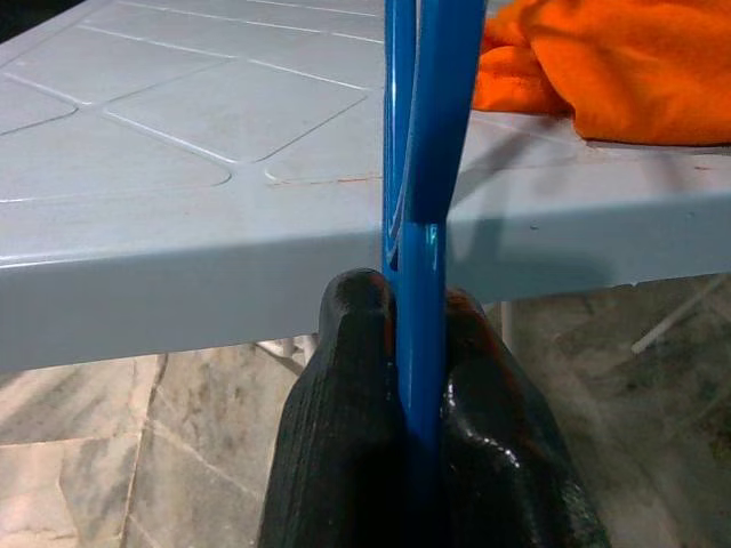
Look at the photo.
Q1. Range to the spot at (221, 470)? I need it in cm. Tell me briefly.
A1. The spot at (221, 470) appears at a camera distance of 85.5 cm.

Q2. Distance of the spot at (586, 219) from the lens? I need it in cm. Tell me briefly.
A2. Seen from the camera, the spot at (586, 219) lies at a depth of 15.8 cm.

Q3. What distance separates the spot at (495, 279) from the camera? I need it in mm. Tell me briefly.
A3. The range from the camera to the spot at (495, 279) is 157 mm.

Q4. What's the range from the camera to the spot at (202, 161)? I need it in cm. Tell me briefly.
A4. Looking through the camera, the spot at (202, 161) is about 17.7 cm away.

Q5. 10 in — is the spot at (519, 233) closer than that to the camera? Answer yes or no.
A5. yes

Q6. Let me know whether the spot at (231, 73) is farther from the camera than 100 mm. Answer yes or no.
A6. yes

